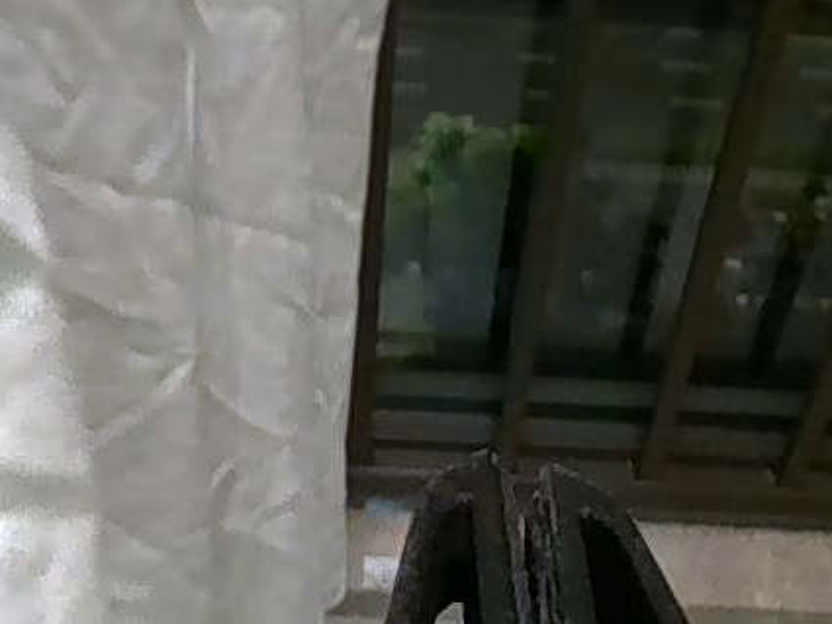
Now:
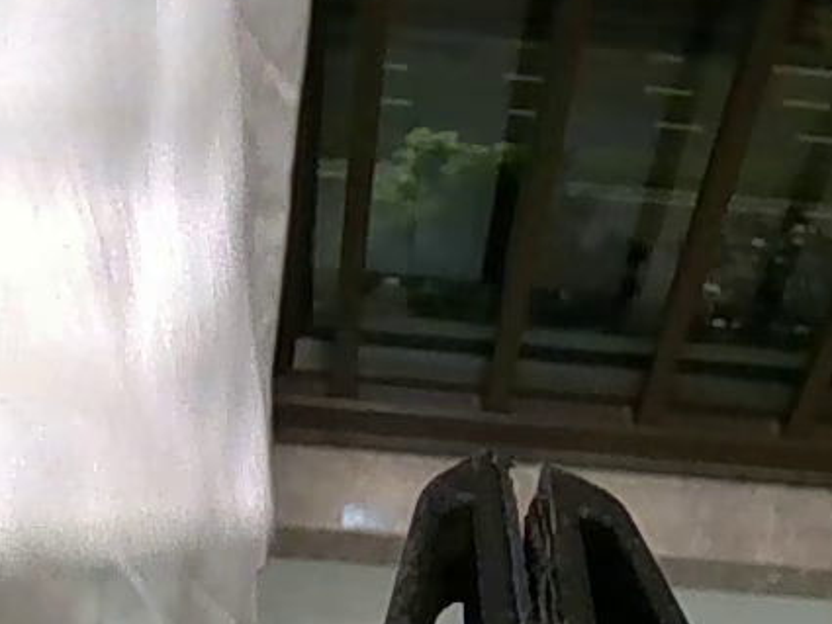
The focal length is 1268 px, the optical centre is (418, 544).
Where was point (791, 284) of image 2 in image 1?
[782, 343]
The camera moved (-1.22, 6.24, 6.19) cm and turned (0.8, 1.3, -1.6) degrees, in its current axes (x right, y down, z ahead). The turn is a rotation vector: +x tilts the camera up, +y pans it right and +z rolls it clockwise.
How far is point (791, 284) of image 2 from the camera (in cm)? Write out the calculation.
Match in image 1: (782, 343)
Lens distortion: small
Without the rotation = (782, 343) rotated by (-0.8, -1.3, 1.6) degrees = (756, 372)
Shift in y = 372 − 284 = 88 px
Pixels from centre = 372 − 544 = -172 px
Depth = (focal length × move down − pixels from centre × move ahead) / shift = (1268 × 6.24 − (-172) × 6.19) / 88 = (7912.32 − (-1064.68)) / 88 = 8977 / 88 = 102.0 cm
